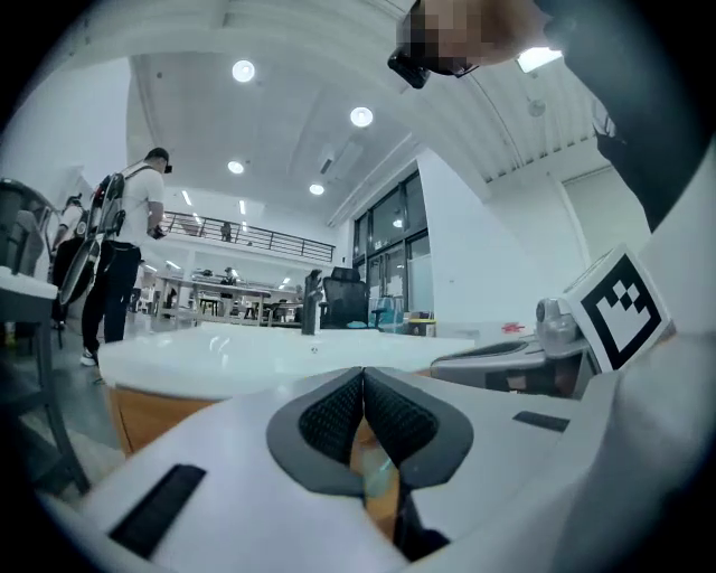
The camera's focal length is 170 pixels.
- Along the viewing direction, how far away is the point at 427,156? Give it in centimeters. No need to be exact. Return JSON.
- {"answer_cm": 322}
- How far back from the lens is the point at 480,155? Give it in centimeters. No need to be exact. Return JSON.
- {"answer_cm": 161}
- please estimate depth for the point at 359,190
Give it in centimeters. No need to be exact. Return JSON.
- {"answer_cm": 505}
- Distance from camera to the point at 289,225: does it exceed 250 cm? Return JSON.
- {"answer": true}
